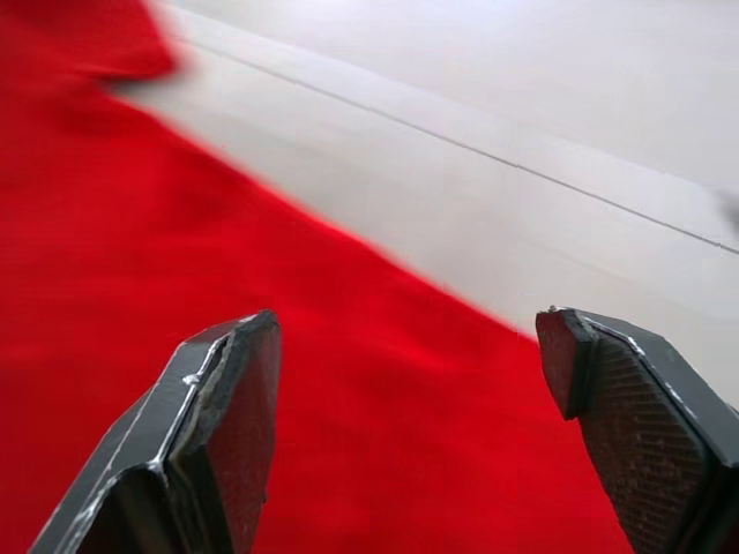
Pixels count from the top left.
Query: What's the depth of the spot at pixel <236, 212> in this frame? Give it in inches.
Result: ~6.5 inches
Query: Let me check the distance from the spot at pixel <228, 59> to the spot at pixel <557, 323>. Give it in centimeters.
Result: ~20.1 centimeters
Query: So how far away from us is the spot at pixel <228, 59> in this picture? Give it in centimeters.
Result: ~21.6 centimeters
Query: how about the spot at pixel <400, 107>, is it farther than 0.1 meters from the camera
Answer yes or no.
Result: Yes
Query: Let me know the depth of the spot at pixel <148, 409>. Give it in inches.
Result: ~2.4 inches
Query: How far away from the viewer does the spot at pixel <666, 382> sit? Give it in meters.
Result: ~0.064 meters
